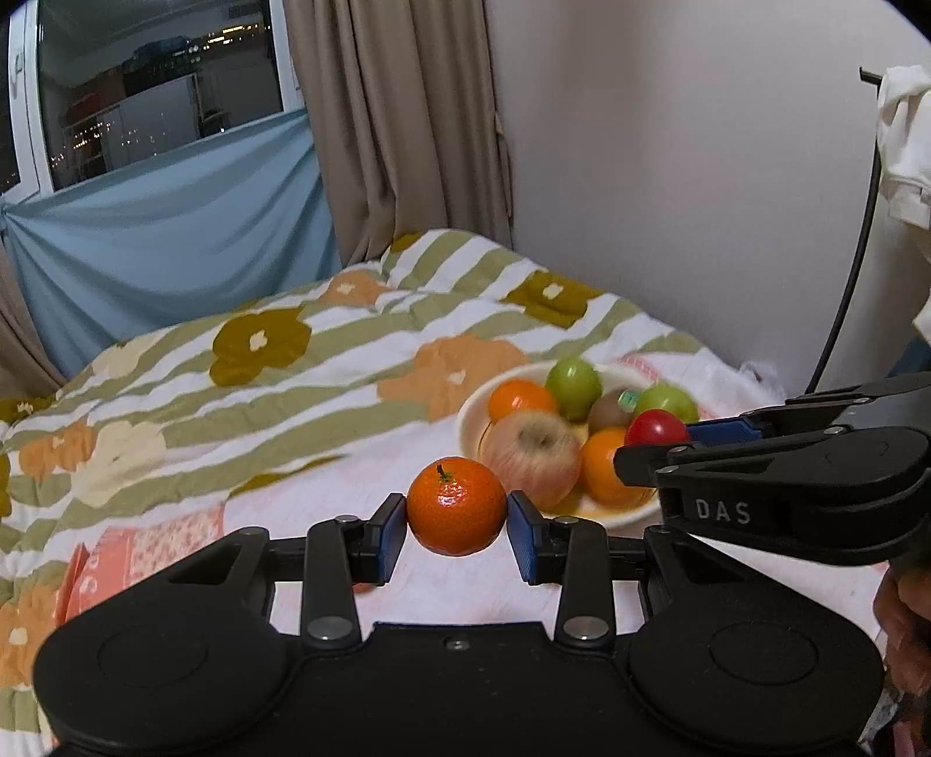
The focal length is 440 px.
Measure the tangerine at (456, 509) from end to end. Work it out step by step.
Physical span ≈ 3.4 cm
Opposite edges: (456, 456), (456, 556)
Span in pixels = 556 - 456 = 100 px
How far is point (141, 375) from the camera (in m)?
0.895
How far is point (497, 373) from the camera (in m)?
0.778
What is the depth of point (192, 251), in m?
1.181
